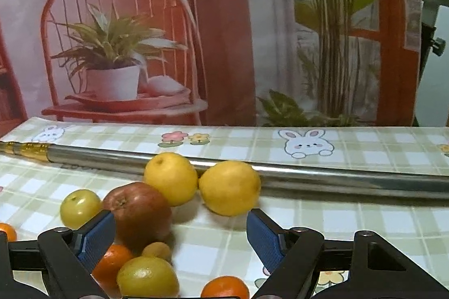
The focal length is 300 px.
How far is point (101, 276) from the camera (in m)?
0.230
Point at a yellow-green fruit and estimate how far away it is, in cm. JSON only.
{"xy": [146, 277], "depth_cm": 20.1}
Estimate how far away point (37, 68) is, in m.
0.753
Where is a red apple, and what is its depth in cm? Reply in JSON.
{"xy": [138, 215], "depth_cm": 25.2}
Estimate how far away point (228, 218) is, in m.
0.303
